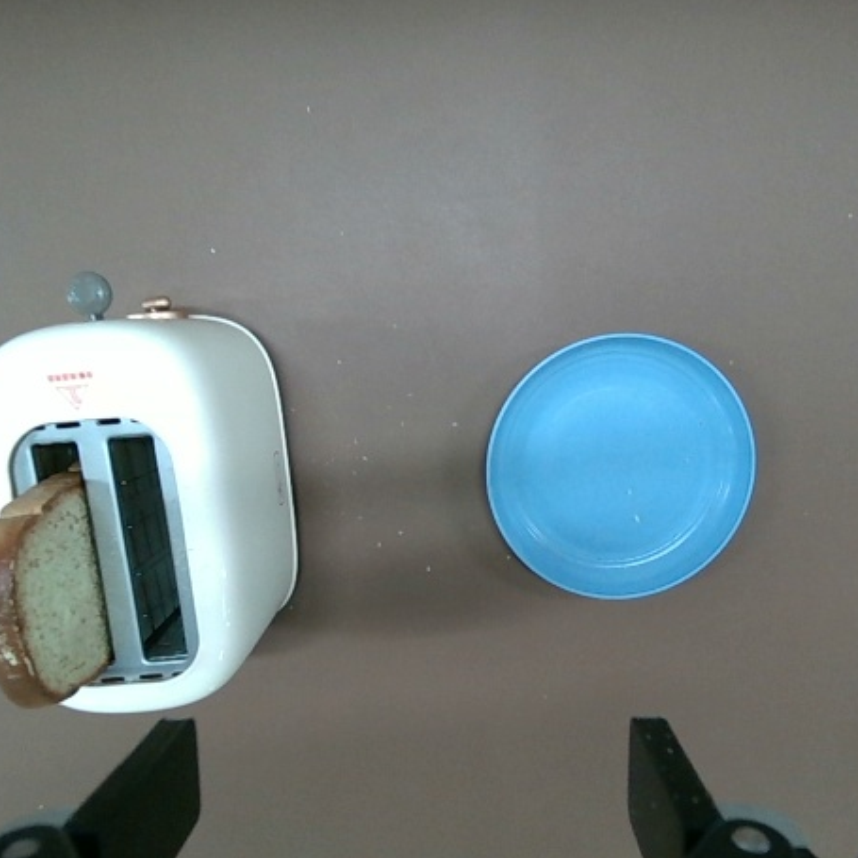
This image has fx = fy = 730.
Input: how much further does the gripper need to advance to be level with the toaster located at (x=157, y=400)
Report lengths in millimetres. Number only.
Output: 229
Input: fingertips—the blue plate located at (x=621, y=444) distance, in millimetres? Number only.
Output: 413
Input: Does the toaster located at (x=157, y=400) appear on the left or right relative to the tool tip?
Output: left
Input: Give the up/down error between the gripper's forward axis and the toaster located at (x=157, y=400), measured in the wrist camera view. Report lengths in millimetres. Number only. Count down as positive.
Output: -73
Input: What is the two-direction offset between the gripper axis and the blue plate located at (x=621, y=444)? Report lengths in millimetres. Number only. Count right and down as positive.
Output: (129, -39)
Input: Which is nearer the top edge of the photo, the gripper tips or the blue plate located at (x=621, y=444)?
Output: the blue plate located at (x=621, y=444)
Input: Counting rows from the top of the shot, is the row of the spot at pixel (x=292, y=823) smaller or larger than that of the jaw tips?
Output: larger
